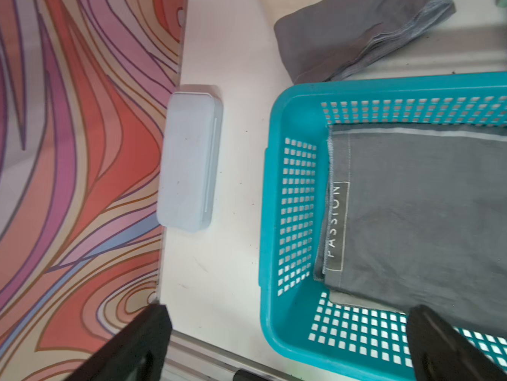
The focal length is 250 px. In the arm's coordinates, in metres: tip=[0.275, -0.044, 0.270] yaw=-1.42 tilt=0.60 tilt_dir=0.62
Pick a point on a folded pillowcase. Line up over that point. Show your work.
Folded pillowcase: pixel (472, 228)
Where the gripper would land: (341, 229)
Offset right in the picture: about 0.142 m
Offset up in the picture: about 0.006 m
Picture right, in the arm's axes = (cos(yaw), sin(yaw)) = (cos(-1.42), sin(-1.42)) = (0.150, -0.989)
Picture up, in the arm's axes = (-sin(yaw), cos(yaw)) = (0.989, 0.150)
Move = offset right * picture right + offset up * picture up = 0.142 * (0.150, -0.989) + 0.006 * (0.989, 0.150) = (0.027, -0.140) m
Target = tip + move = (0.275, -0.044) + (0.027, -0.140) = (0.302, -0.184) m
Length of the move = sqrt(0.027^2 + (-0.140)^2) = 0.143 m
Already lined up (within 0.02 m)? 0.143 >= 0.02, so no
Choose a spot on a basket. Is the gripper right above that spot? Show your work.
Basket: pixel (433, 82)
Where the gripper would land: (341, 229)
Offset right in the picture: about 0.089 m
Offset up in the picture: about 0.133 m
Picture right, in the arm's axes = (cos(yaw), sin(yaw)) = (cos(-1.42), sin(-1.42)) = (0.150, -0.989)
Picture up, in the arm's axes = (-sin(yaw), cos(yaw)) = (0.989, 0.150)
Move = offset right * picture right + offset up * picture up = 0.089 * (0.150, -0.989) + 0.133 * (0.989, 0.150) = (0.145, -0.068) m
Target = tip + move = (0.275, -0.044) + (0.145, -0.068) = (0.420, -0.112) m
Length of the move = sqrt(0.145^2 + (-0.068)^2) = 0.160 m
Lined up (within 0.02 m)? 0.160 >= 0.02, so no
